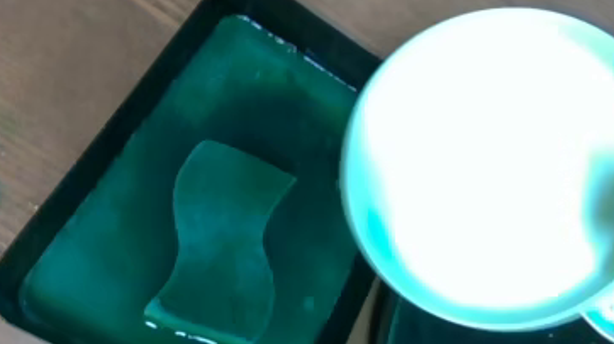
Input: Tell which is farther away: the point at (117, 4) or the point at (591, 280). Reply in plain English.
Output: In terms of distance to the camera, between the point at (117, 4) and the point at (591, 280) the larger belongs to the point at (117, 4).
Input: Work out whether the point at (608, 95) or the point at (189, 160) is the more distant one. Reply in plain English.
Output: Out of the point at (608, 95) and the point at (189, 160), the one further from the camera is the point at (189, 160).
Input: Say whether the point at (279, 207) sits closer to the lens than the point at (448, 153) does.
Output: nope
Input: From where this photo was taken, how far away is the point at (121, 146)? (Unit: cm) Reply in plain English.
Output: From the look of it, the point at (121, 146) is 36.1 cm from the camera.
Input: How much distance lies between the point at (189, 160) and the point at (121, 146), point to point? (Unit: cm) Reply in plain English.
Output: distance from the point at (189, 160) to the point at (121, 146) is roughly 4.6 cm
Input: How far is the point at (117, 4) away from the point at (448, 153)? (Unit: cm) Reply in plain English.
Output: In the real scene, the point at (117, 4) and the point at (448, 153) are separated by 25.3 cm, point to point.
